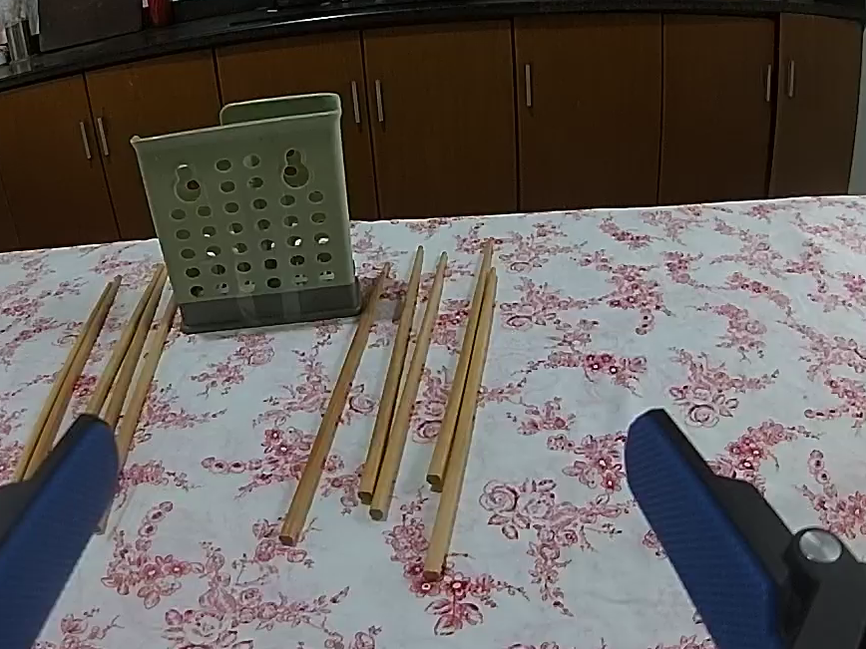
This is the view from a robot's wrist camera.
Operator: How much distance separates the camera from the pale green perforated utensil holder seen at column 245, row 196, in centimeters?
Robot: Looks like 38.2 cm.
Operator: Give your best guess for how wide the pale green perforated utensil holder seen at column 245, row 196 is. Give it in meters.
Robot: My estimate is 0.128 m.
